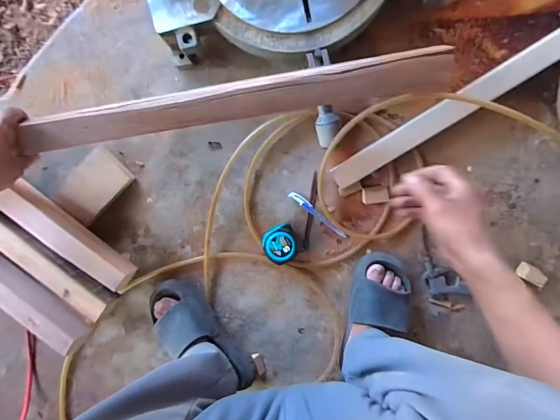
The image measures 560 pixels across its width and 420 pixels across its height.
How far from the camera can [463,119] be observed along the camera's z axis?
0.526 meters

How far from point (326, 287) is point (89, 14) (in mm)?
631

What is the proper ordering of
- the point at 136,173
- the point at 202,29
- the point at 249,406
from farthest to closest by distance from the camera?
the point at 136,173 → the point at 202,29 → the point at 249,406

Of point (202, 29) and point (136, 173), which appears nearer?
point (202, 29)

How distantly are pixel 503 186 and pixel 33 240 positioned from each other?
816mm

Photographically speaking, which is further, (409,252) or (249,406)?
(409,252)

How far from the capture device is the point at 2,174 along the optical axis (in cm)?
43.6

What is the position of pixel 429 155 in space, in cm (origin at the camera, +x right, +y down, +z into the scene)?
(26.0, -9.5, 56.3)

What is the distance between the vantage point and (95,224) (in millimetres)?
585

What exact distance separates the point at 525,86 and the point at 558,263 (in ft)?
1.053

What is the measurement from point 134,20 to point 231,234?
1.327 feet

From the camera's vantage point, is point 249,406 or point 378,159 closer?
point 249,406

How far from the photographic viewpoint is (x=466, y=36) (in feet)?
1.754

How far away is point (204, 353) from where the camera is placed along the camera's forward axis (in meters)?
0.501

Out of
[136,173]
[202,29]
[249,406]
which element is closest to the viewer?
[249,406]

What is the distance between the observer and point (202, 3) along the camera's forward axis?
0.467m

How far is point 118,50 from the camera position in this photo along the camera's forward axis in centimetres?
55.2

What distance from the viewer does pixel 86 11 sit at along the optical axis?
0.548 metres

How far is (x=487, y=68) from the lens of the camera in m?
0.540

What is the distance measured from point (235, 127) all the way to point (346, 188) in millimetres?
225

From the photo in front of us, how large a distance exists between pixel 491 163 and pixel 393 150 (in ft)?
0.589

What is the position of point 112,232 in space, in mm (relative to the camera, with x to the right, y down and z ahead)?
(-307, 41, 591)

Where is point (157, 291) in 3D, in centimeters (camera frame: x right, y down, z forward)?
(-22.2, 14.8, 58.4)
